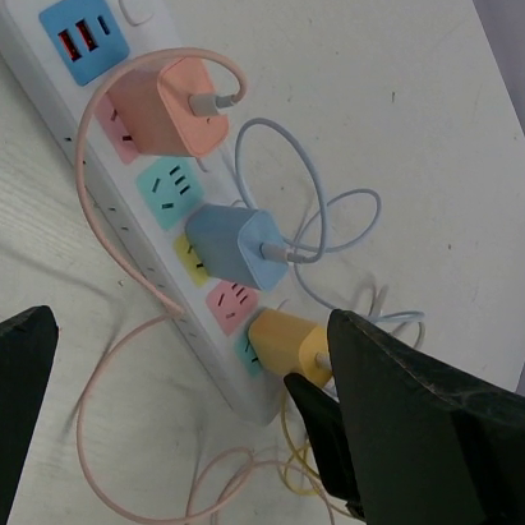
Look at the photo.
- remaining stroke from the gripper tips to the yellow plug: 7.1 centimetres
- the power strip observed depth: 22.5 centimetres
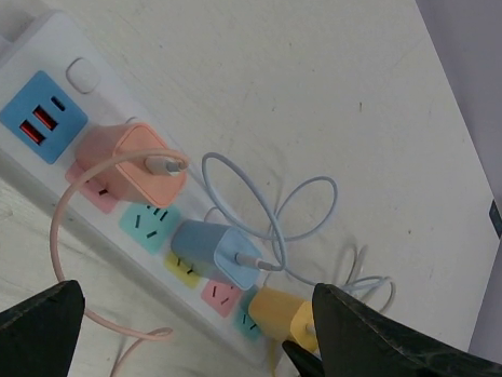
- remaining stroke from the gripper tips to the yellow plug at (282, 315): 6.9 centimetres
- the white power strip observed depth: 21.8 centimetres
